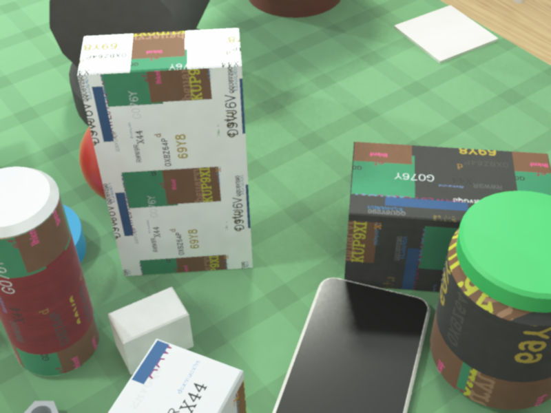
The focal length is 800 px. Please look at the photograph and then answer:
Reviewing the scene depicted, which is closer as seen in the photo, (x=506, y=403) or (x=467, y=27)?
(x=506, y=403)

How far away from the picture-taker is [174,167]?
0.484 m

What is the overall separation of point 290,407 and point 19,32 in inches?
19.24

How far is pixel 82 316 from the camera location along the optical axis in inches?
18.76

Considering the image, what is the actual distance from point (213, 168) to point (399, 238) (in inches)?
4.93

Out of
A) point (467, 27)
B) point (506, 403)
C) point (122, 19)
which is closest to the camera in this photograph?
point (506, 403)

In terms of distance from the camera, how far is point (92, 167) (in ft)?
1.841

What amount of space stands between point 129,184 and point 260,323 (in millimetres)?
124

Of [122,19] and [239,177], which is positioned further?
[122,19]

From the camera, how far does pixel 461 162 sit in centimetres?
52.6

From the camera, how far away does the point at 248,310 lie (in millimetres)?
531

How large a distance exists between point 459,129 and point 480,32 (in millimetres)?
145

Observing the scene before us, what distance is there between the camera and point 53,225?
41.9 centimetres

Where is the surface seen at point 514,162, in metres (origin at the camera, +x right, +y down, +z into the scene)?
(0.157, -0.029, 0.525)

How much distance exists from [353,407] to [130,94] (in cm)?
22.2

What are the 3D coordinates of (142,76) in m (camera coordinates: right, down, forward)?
(-0.073, -0.071, 0.436)

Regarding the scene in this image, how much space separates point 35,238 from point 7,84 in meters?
0.346

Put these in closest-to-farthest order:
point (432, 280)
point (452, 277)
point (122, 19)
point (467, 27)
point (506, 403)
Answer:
point (452, 277) < point (506, 403) < point (432, 280) < point (122, 19) < point (467, 27)

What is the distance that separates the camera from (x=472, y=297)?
42.3 cm

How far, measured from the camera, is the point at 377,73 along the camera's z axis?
716mm

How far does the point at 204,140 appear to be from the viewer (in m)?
0.471

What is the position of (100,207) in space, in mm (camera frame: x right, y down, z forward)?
(-131, 1, 601)

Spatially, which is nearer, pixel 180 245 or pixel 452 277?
pixel 452 277
